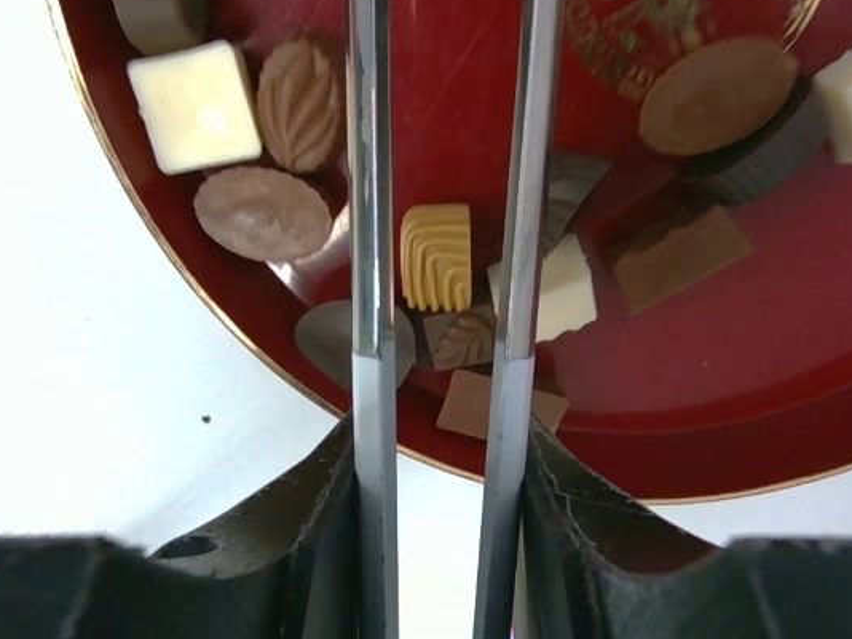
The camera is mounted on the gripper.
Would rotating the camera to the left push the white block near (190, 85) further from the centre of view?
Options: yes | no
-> no
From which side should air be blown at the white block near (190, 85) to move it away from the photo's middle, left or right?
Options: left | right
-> right
